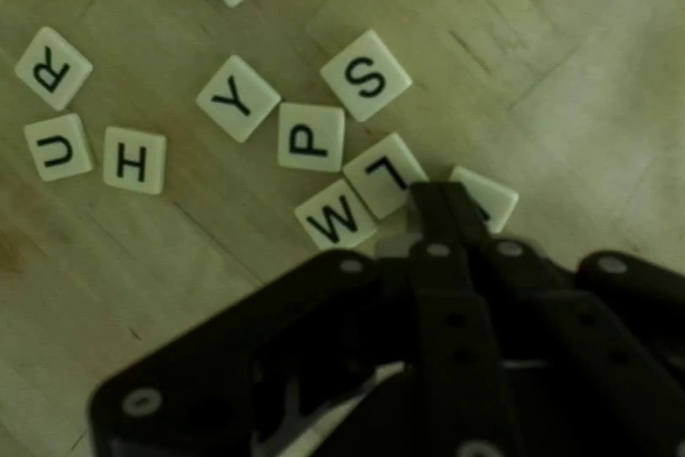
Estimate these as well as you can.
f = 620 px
Question: How wide must the gripper open to fit around the tile near (x=364, y=75)? In m, please. Digits only.
Answer: 0.018

Question: Quick one: depth of the tile near (x=364, y=75)? In m, please. Digits only.
Answer: 0.168

